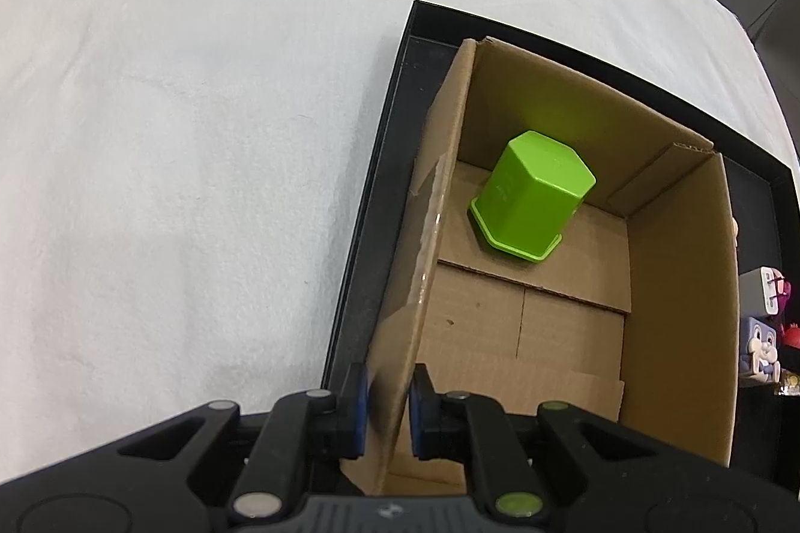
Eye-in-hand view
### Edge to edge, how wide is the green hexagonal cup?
46 millimetres

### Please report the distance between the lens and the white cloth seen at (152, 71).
266 millimetres

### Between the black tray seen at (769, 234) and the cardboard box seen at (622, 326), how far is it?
253 millimetres

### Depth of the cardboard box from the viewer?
251 millimetres

